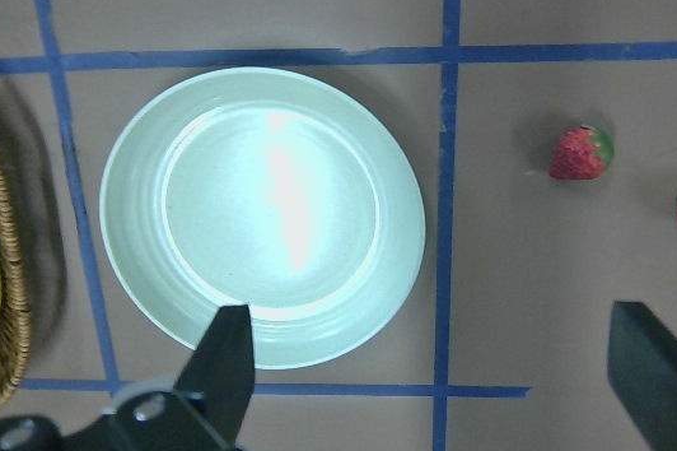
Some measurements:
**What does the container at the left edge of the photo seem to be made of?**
Woven wicker or a similar fibre

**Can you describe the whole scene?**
An empty, pale round plate sits inside a rectangle of blue tape on a grey surface, with a red strawberry to its right. Part of a woven container shows at the left edge. Dark gripper fingers reach in from the lower left and the right.

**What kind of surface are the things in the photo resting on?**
A grey surface marked with blue tape

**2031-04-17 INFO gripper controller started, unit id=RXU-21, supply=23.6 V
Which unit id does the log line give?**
The unit id in the log line is RXU-21.

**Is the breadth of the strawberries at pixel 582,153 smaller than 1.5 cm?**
Nope

